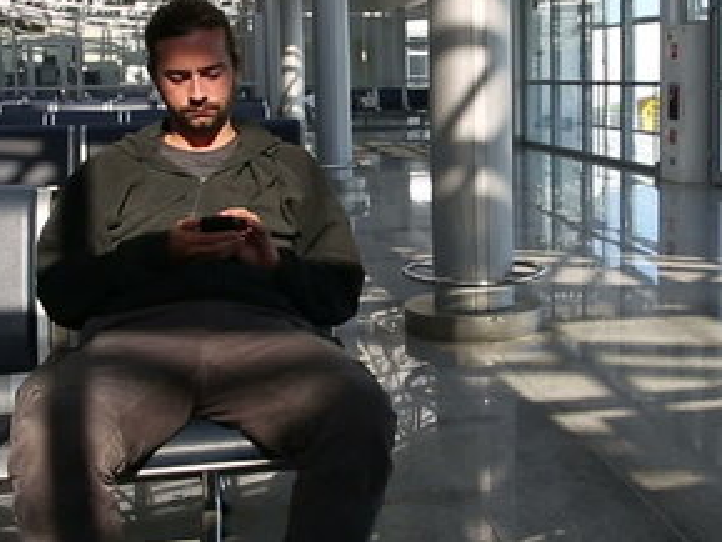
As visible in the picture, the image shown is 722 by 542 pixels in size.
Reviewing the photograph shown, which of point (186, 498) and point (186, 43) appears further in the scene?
point (186, 498)

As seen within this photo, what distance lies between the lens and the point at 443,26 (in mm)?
6023

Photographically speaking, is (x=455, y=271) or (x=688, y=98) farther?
(x=688, y=98)

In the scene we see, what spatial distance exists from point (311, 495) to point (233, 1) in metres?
47.0

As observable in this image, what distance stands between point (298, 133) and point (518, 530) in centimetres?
373

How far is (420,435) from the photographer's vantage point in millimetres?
4429

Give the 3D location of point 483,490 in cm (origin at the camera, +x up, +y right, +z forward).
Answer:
(-72, 40, 380)

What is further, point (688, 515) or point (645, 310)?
point (645, 310)

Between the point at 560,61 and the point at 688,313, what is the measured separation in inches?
614

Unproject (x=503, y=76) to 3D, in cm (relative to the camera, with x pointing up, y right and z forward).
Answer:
(103, 75, 608)

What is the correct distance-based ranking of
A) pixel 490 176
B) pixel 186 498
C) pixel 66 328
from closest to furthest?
pixel 66 328 → pixel 186 498 → pixel 490 176

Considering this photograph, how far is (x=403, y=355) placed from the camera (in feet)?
18.9

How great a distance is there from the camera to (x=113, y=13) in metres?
55.2

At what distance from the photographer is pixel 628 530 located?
11.2ft

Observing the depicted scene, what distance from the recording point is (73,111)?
12031 mm

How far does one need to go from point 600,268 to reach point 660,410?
3.75 meters

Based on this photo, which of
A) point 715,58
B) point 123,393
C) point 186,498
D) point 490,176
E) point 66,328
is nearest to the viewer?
point 123,393

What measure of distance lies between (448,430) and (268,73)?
19.8m

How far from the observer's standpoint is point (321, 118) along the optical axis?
13887 mm

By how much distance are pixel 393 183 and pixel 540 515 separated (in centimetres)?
1153

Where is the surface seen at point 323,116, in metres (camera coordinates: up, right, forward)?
(1.83, -0.43, 13.83)

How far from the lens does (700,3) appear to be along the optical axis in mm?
14595

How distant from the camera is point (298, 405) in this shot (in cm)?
265
